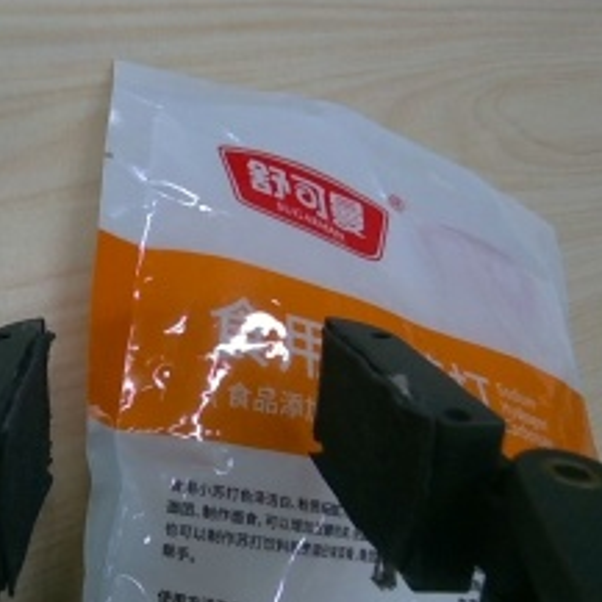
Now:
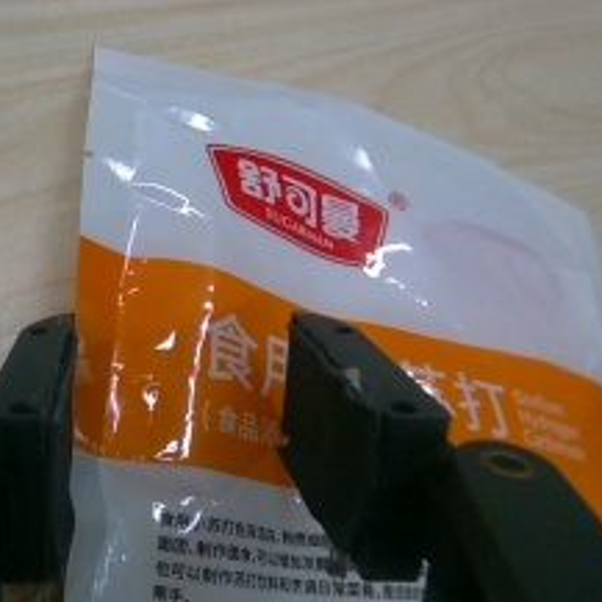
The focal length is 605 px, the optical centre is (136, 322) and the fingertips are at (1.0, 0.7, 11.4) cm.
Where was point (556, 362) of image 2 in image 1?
[528, 360]
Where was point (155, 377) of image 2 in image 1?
[167, 357]
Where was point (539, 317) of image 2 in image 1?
[515, 318]
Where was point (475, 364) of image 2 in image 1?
[465, 357]
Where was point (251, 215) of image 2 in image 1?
[262, 207]
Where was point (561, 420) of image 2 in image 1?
[534, 413]
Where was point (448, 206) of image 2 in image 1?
[439, 212]
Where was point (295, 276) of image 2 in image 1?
[306, 263]
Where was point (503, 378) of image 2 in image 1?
[487, 371]
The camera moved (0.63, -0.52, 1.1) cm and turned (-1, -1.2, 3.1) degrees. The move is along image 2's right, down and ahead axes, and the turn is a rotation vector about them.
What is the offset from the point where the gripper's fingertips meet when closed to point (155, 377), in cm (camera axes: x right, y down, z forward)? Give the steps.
Match in image 1: (167, 357)
Lens distortion: small
With the camera's turn undone = (167, 357) rotated by (1, 1.2, -3.1) degrees = (181, 344)
Shift in y = 344 - 377 = -33 px
Pixels from centre = 344 - 322 = 22 px
Depth = (focal length * move down - pixels from centre * move ahead) / shift = (605 * (-0.52) - 22 * 1.1) / (-33) = (-314.6 - 24.2) / (-33) = -338.8 / (-33) = 10.3 cm
Right of the camera = (x - centre x) * depth / focal length = (155 - 136) * 10.3 / 605 = 0.3 cm
Down from the camera = (y - centre y) * depth / focal length = (377 - 322) * 10.3 / 605 = 0.9 cm
From the fingertips = (right, down, depth) - fingertips = (0.3, 0.9, 10.3) - (1.0, 0.7, 11.4) = (-0.7, 0.2, -1.1) cm
If I closed now, would that point be between the fingertips? yes
